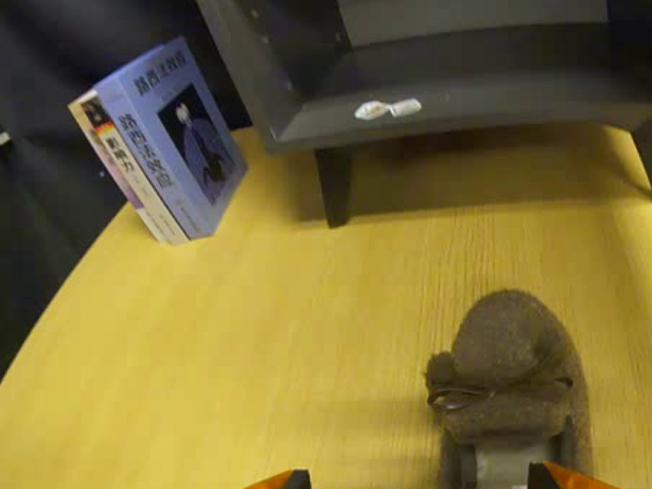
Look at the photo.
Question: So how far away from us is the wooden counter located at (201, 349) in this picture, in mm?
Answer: The wooden counter located at (201, 349) sits 408 mm from the camera.

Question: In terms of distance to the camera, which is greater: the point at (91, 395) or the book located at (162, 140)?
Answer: Of the pair the point at (91, 395) and the book located at (162, 140), the one farther out is the book located at (162, 140).

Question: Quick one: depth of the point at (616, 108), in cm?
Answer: The distance from the camera to the point at (616, 108) is 29.8 cm.

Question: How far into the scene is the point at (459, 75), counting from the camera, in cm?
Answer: The z-distance from the camera to the point at (459, 75) is 41.5 cm.

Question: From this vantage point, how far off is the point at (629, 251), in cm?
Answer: Relative to the camera, the point at (629, 251) sits at a depth of 33.1 cm.

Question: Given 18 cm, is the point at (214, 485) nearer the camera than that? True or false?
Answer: false

